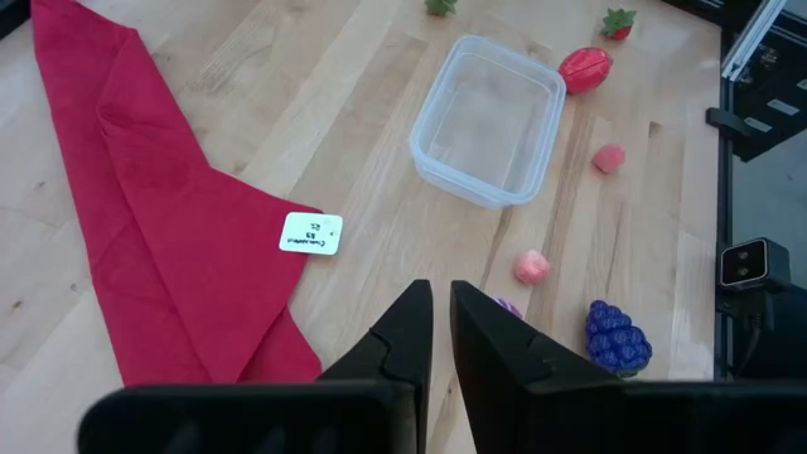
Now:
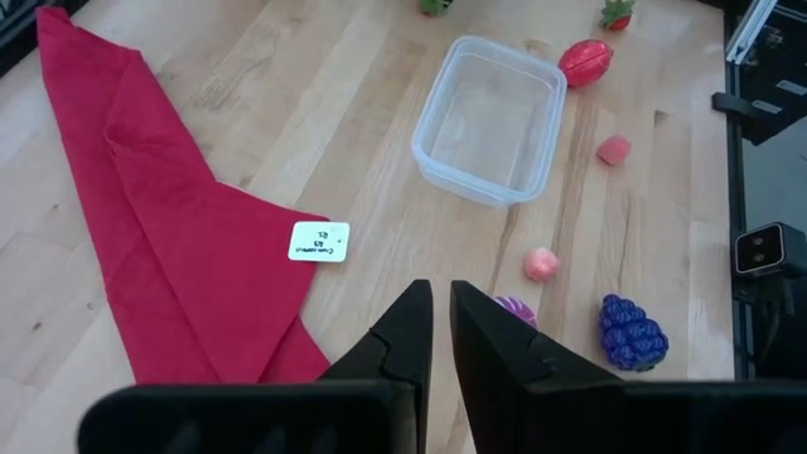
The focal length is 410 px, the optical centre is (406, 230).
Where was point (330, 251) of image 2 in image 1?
[322, 243]
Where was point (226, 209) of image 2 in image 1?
[218, 196]
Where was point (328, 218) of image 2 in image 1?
[321, 210]
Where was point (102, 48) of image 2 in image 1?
[98, 24]
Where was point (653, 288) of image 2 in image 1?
[640, 296]
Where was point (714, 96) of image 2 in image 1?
[708, 111]
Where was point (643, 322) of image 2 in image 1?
[628, 329]
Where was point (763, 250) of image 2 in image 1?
[747, 264]
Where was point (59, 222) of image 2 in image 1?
[46, 200]
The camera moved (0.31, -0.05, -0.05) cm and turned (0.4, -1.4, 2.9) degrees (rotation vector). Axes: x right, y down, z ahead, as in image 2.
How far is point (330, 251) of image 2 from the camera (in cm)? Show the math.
Match in image 1: (322, 243)
Lens distortion: small
Corrected for the turn = (322, 243) rotated by (-0.4, 1.4, -2.9) degrees = (333, 250)
Disparity in x = 333 − 330 = 3 px, too small to triangulate
Depth ≈ 33.6 cm
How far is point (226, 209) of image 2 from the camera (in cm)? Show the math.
Match in image 1: (218, 196)
Lens distortion: small
Corrected for the turn = (218, 196) rotated by (-0.4, 1.4, -2.9) degrees = (229, 208)
Disparity in x = 229 − 226 = 3 px, too small to triangulate
Depth ≈ 34.4 cm
